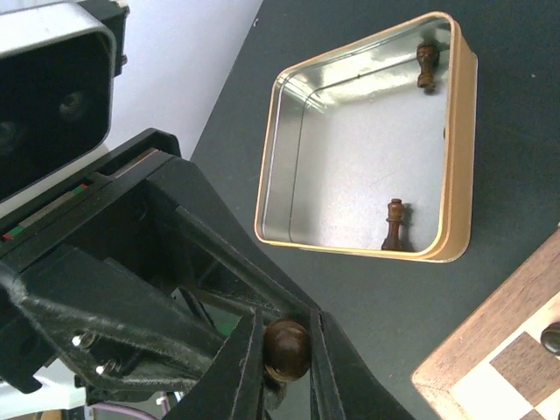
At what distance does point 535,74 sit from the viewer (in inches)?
9.64

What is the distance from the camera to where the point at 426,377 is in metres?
0.239

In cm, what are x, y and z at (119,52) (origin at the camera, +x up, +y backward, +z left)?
(4.4, -9.4, 4.3)

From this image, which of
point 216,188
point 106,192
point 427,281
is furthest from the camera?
point 216,188

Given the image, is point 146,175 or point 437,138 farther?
point 437,138

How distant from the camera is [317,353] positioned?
0.070m

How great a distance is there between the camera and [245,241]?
0.398 ft

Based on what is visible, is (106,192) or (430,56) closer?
(106,192)

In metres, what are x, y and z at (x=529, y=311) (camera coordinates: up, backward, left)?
(-0.061, -0.205, -0.153)

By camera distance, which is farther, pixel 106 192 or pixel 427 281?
pixel 427 281

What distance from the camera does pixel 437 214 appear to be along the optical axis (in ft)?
0.907

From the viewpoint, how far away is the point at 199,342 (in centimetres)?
9.7

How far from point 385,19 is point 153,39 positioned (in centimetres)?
35.5

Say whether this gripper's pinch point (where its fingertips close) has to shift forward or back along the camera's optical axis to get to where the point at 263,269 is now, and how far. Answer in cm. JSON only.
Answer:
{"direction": "forward", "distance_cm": 2.1}

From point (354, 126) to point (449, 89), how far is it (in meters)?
0.124

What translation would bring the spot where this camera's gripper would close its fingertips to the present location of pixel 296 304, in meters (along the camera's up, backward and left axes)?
(0.003, -0.018, -0.004)

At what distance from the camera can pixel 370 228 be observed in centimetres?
31.7

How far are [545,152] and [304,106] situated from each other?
239 millimetres

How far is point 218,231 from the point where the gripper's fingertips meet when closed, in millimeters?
43

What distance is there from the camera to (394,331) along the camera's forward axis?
0.936 feet

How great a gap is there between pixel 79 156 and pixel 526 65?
0.299 metres

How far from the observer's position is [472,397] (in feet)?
0.713

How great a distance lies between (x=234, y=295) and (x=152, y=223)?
0.144ft

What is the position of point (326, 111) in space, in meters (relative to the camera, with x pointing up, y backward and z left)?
(0.110, -0.380, -0.056)

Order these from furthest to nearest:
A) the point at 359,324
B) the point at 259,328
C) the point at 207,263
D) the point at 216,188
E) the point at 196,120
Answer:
1. the point at 196,120
2. the point at 216,188
3. the point at 359,324
4. the point at 207,263
5. the point at 259,328

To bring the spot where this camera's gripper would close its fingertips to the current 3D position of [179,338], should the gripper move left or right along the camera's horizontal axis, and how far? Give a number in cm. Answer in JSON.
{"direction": "left", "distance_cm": 3.0}

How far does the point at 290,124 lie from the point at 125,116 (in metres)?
0.319
